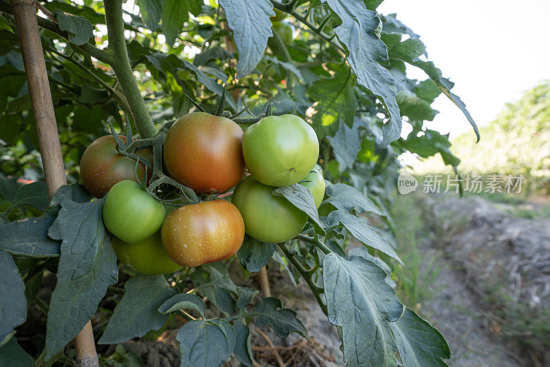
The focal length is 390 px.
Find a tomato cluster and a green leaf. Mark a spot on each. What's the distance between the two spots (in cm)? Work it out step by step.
Tomato cluster: at (206, 172), depth ≈ 34.1 cm
Green leaf: at (78, 271), depth ≈ 31.3 cm
Difference across the image ≈ 12.6 cm
Depth difference = 34.1 - 31.3 = 2.8 cm
Straight-line distance = √(difference across the image² + depth difference²) = √(12.6² + 2.8²) = 12.9 cm
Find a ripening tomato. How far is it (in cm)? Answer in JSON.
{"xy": [203, 233], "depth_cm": 33.3}
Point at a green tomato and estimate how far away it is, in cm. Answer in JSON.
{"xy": [280, 149], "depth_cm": 32.4}
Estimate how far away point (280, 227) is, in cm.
36.3
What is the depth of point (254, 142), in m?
0.331
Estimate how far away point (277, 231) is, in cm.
36.5
